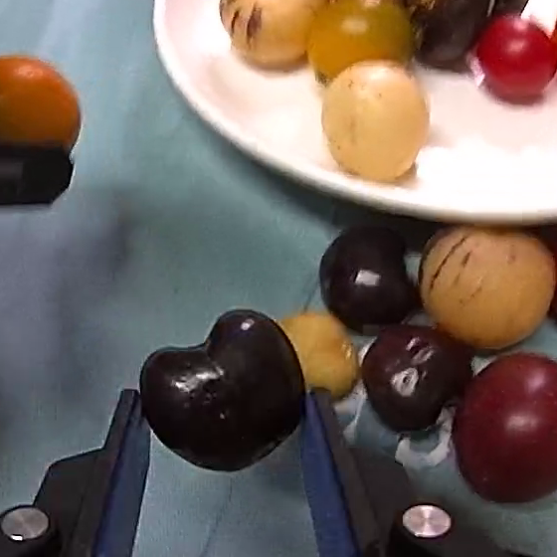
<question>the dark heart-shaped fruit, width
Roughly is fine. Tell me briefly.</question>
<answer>Approximately 3 cm.</answer>
